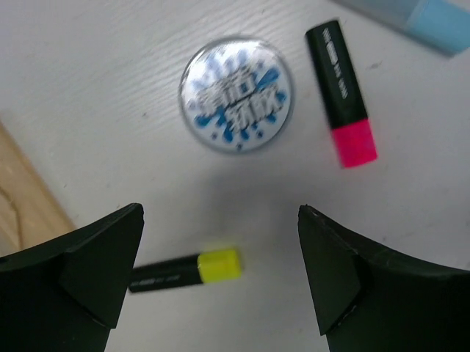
(1) What side-to-side motion aligns the claw with the light blue highlighter?
Options: right by 14.2 centimeters | left by 14.2 centimeters
Solution: right by 14.2 centimeters
(2) Would moving the gripper 26 centimeters in its pointing direction leave it still before the light blue highlighter?
Options: No | Yes
Solution: No
